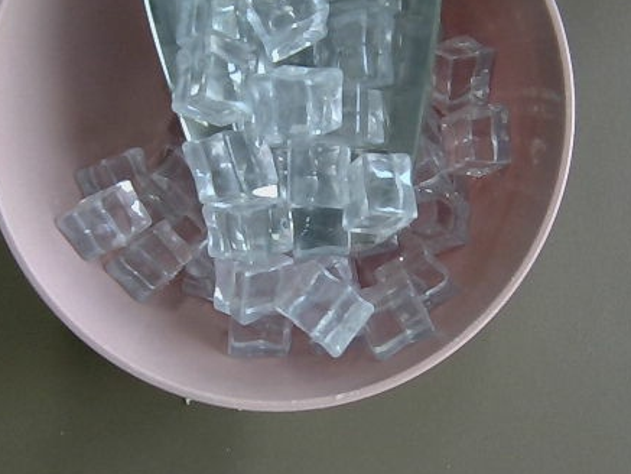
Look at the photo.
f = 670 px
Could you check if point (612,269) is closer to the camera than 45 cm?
yes

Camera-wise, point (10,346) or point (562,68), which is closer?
point (562,68)

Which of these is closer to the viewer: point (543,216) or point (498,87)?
point (543,216)

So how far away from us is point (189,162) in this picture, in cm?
23.6 cm

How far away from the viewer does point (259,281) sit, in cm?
24.0 cm

